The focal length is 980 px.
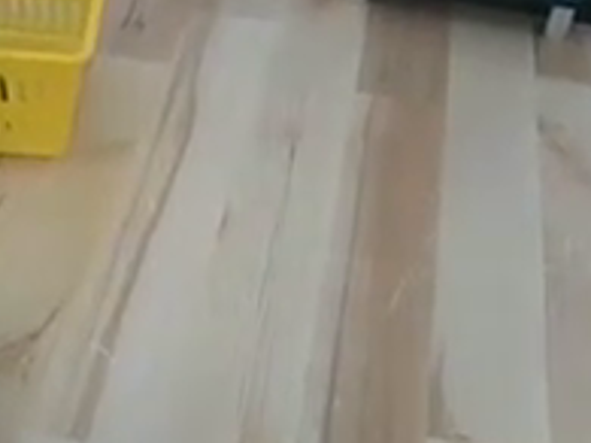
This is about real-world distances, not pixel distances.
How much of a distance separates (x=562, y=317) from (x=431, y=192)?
0.081m

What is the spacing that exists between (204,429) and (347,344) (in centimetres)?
6.5

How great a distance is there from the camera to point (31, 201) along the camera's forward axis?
39.4 centimetres

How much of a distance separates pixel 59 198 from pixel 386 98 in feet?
0.539

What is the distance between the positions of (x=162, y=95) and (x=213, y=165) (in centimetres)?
5.3

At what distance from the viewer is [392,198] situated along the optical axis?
16.55 inches

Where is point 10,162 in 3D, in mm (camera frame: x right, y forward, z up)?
(-117, 410, 23)

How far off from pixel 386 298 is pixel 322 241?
0.123 ft

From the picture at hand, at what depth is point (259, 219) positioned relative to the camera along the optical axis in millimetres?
401

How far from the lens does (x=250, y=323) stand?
0.360 m

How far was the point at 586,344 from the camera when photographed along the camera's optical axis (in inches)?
14.64

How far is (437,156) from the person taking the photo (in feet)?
1.466

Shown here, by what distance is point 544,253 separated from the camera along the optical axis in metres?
0.407

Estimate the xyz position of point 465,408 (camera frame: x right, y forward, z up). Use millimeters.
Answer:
(60, 342, -66)

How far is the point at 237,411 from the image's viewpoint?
1.081 feet

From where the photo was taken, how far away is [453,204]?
42.3cm

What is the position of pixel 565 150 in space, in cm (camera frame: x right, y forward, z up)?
(12.4, 46.0, 3.2)
